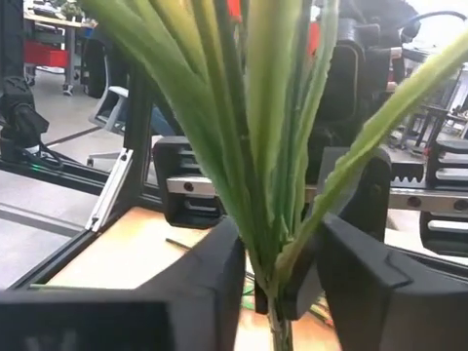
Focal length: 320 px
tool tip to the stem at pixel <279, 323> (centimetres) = 3
